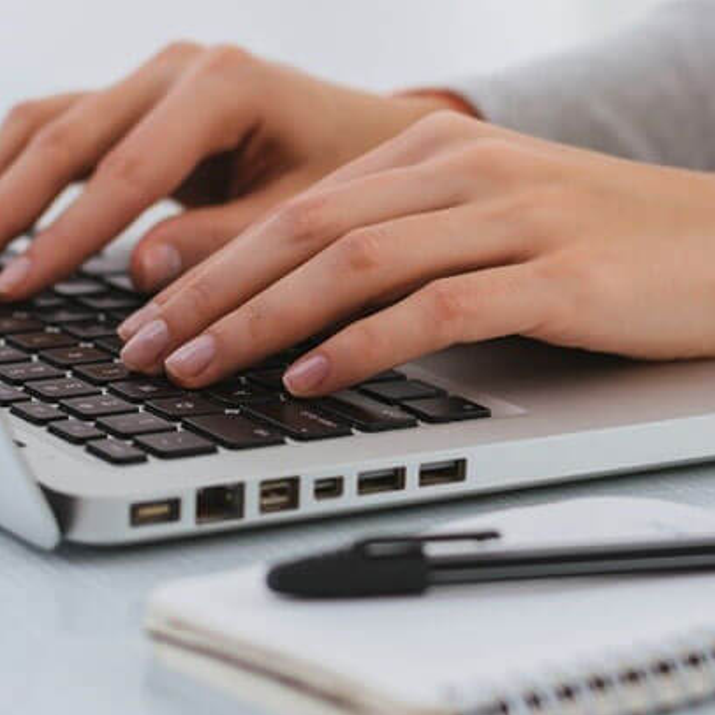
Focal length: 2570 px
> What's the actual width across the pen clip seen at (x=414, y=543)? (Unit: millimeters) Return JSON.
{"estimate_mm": 4}
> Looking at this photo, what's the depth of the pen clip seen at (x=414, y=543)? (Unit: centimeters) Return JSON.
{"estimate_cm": 57.0}
